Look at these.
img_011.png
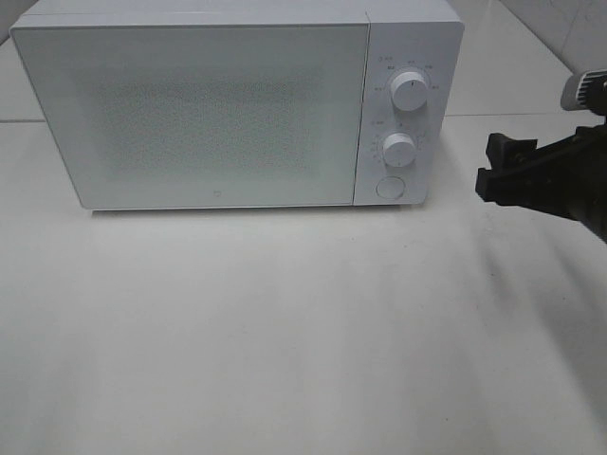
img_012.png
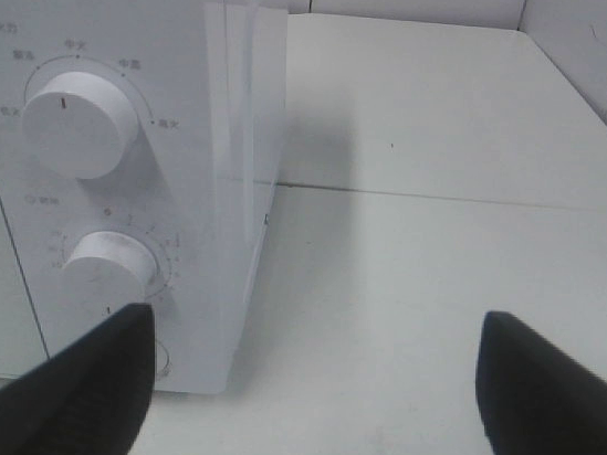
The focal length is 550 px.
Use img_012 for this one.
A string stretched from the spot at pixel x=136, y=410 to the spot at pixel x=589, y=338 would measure 13.8 inches.
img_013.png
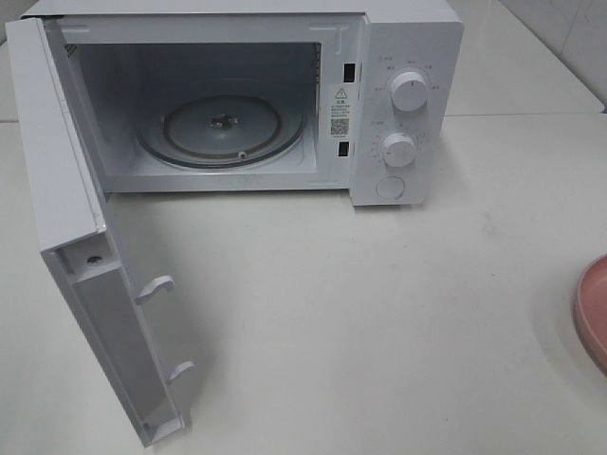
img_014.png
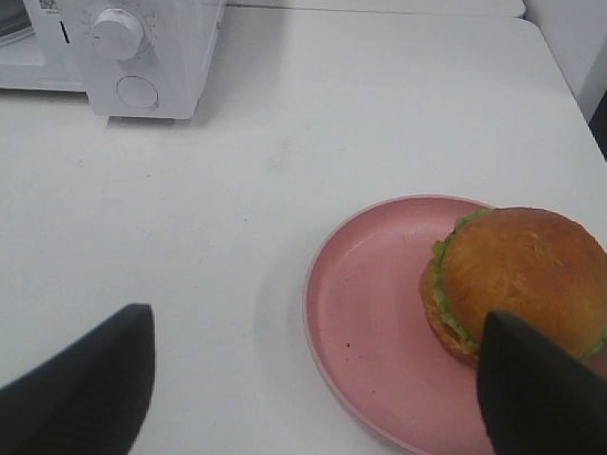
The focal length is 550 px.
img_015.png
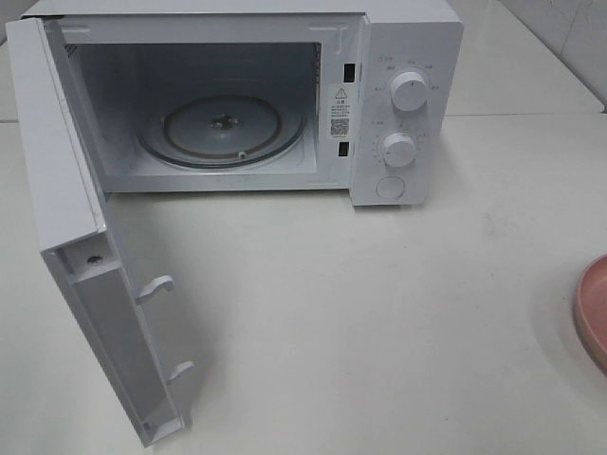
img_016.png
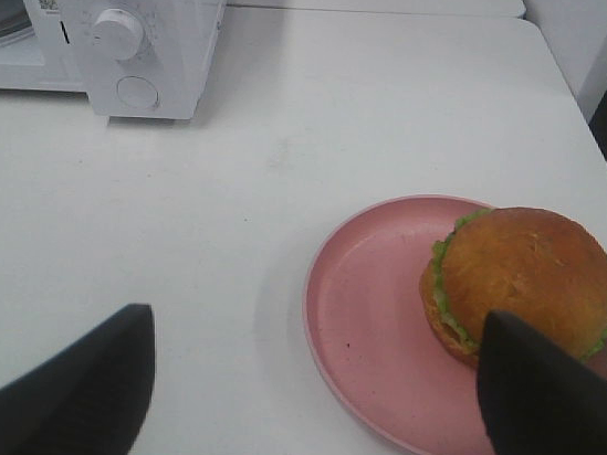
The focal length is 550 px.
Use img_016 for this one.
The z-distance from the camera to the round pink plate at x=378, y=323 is 15.3 inches.
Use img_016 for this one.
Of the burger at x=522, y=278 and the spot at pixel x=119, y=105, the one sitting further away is the spot at pixel x=119, y=105.
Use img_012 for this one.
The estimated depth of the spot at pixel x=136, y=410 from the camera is 4.3 inches.
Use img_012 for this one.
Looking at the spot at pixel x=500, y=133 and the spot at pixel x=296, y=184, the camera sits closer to the spot at pixel x=296, y=184.
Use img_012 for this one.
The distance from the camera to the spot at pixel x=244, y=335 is 14.4 inches.
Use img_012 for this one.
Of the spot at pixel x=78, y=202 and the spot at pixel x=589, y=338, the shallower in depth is the spot at pixel x=78, y=202.
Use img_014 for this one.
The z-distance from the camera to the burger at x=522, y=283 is 12.2 inches.
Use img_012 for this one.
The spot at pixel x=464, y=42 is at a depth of 34.9 inches.
